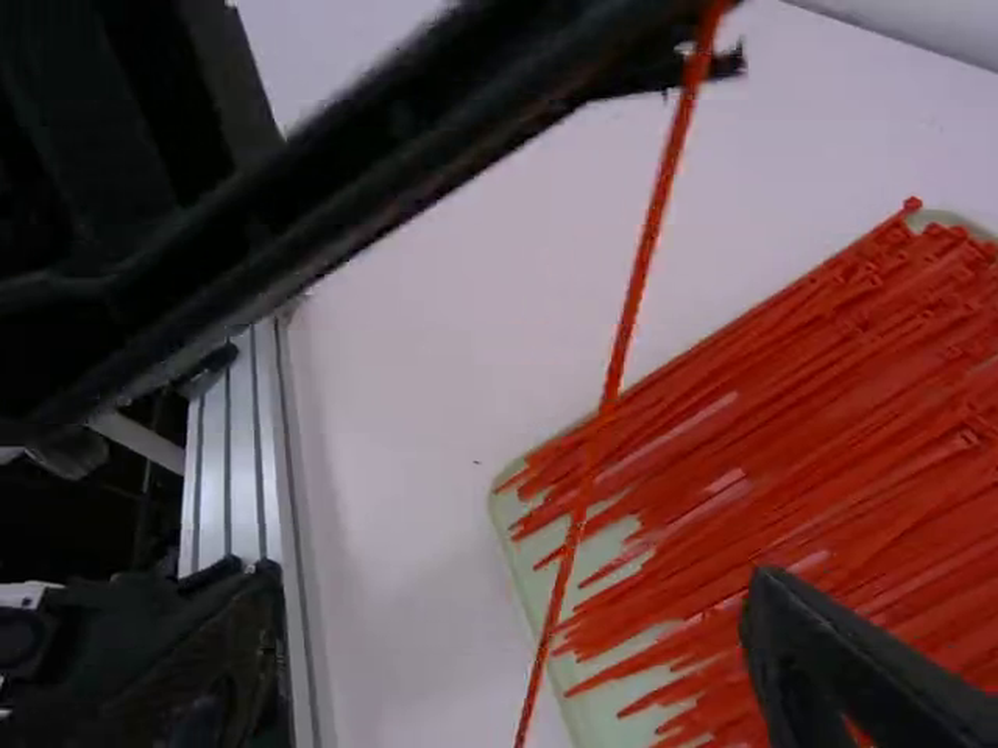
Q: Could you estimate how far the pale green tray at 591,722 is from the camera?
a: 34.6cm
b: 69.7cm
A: a
